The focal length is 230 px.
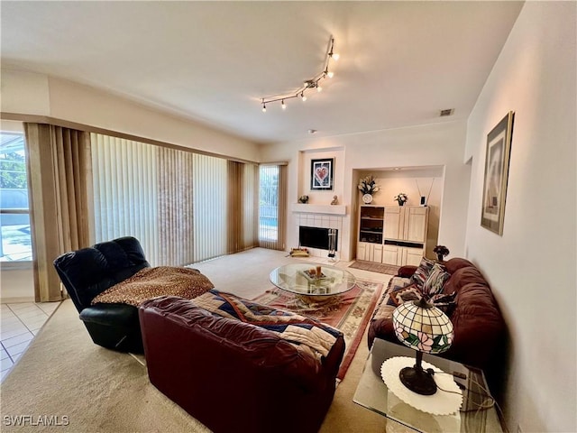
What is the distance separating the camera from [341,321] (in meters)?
2.70

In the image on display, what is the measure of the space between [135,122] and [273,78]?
2.34m

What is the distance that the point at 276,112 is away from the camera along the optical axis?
12.5 ft

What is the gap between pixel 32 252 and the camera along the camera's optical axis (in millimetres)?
2982

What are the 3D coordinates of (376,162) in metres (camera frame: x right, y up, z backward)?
(1.81, 1.11, -4.79)

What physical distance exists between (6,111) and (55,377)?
2.91 meters

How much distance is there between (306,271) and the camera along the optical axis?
3350 mm

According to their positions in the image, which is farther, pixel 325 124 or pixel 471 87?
pixel 325 124

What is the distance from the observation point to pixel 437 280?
2.40 meters

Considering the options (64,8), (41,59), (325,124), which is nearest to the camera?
(64,8)

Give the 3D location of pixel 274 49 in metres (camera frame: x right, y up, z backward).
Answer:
(-0.13, 1.55, -2.16)

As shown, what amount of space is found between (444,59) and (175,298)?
3174 mm

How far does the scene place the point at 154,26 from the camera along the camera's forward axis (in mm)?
1888

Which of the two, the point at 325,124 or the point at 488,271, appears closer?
the point at 488,271

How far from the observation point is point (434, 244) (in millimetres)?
4855

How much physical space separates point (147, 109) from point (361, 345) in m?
4.43

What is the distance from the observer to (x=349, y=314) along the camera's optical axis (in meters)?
2.87

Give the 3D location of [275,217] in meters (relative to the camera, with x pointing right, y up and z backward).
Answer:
(-0.35, -0.04, -6.22)

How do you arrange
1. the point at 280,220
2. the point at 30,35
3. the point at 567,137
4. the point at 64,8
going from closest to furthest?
the point at 567,137 → the point at 64,8 → the point at 30,35 → the point at 280,220

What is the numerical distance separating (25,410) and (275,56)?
11.0 ft

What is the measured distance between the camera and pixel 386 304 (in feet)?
7.64

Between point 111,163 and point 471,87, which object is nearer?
point 471,87

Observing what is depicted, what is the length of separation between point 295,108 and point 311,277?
257 centimetres
